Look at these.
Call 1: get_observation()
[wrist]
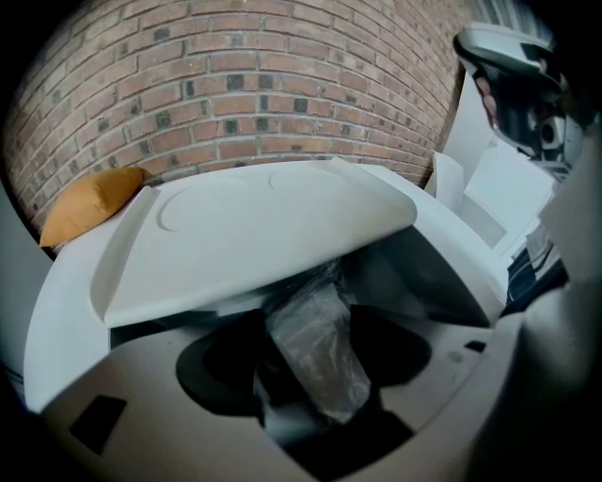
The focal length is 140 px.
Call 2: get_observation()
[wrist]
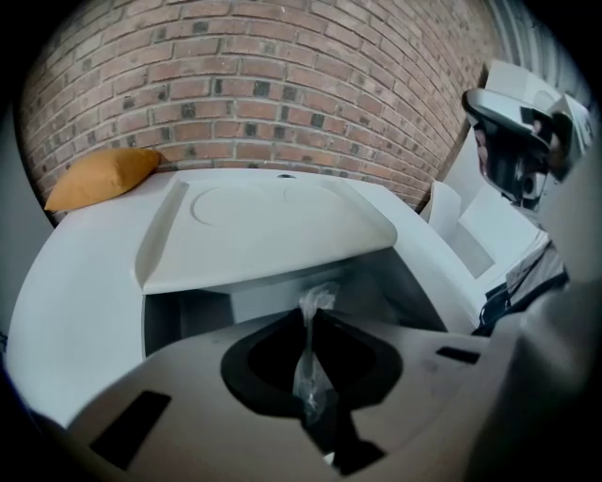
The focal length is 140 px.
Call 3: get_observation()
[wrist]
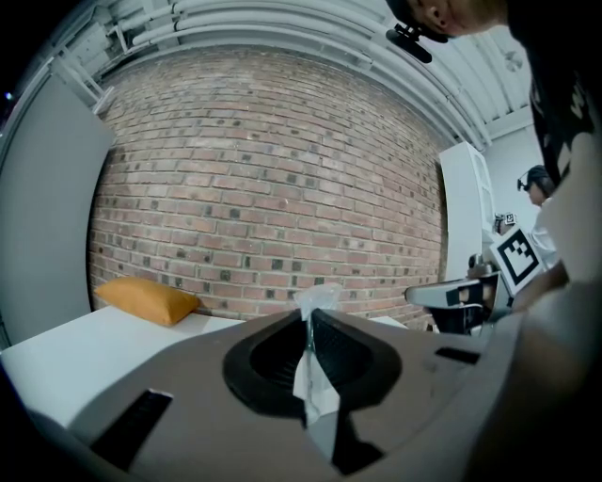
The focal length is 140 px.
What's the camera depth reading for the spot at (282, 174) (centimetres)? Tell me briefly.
Around 54.6 centimetres.

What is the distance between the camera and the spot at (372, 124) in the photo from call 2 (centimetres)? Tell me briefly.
It's about 40.7 centimetres away.

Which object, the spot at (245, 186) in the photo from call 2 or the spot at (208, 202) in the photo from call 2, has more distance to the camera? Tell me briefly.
I'd go with the spot at (245, 186) in the photo from call 2.

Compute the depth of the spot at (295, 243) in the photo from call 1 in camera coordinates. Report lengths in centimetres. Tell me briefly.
Roughly 8.0 centimetres.

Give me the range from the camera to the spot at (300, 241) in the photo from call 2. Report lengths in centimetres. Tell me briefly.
It's about 12.1 centimetres away.

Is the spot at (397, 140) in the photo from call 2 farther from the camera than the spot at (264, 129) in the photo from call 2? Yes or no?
yes

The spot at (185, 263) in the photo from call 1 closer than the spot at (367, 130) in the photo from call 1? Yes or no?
yes

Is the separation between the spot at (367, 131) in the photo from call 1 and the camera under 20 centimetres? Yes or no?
no

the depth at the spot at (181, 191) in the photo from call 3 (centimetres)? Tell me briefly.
Close to 44.9 centimetres.

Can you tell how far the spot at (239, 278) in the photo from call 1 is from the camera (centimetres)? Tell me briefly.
6.3 centimetres from the camera.

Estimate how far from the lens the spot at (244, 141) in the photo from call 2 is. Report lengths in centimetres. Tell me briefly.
It's 34.9 centimetres away.

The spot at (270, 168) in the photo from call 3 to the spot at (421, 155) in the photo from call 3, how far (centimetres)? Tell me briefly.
Looks like 111.7 centimetres.

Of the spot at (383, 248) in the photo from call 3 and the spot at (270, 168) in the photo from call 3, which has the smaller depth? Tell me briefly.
That's the spot at (270, 168) in the photo from call 3.

